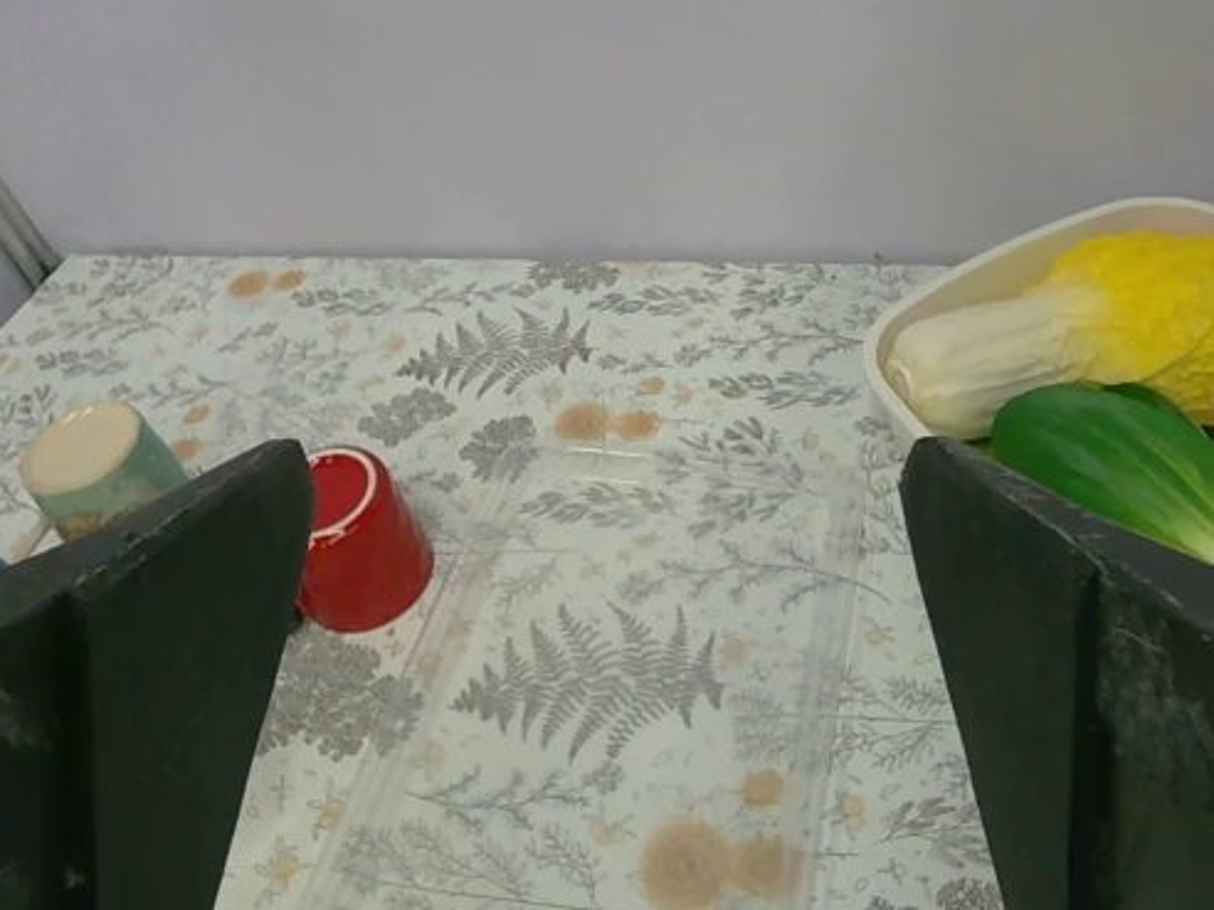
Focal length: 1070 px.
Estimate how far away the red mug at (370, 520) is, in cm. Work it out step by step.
True size ≈ 10.9 cm
Edges: (363, 629), (375, 457)
Apparent size = √((375 − 363)² + (629 − 457)²) = 172 px
Depth = focal length × true size / apparent size = 1070 × 10.9 / 172 = 67.8 cm
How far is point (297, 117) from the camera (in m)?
0.873
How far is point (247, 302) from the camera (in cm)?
94.9
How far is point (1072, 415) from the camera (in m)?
0.570
